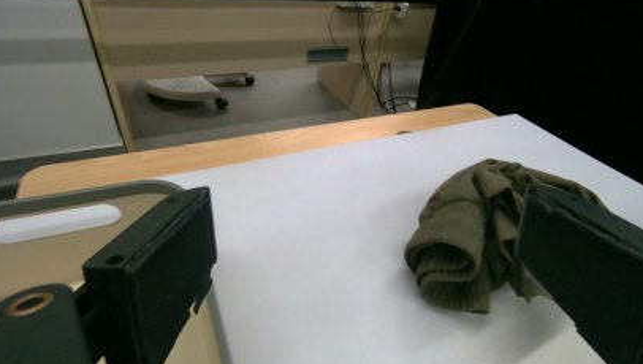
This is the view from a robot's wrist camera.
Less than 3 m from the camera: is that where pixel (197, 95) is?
Yes
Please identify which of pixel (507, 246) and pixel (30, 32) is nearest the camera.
Pretty sure it's pixel (507, 246).
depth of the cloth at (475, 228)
It's about 0.273 m away.
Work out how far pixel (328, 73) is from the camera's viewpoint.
2.090 m or so.
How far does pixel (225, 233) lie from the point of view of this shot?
Roughly 0.361 m from the viewpoint.
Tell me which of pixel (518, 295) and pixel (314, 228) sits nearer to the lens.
Pixel (518, 295), it seems.
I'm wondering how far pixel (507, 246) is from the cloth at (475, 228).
The distance is about 0.031 m.
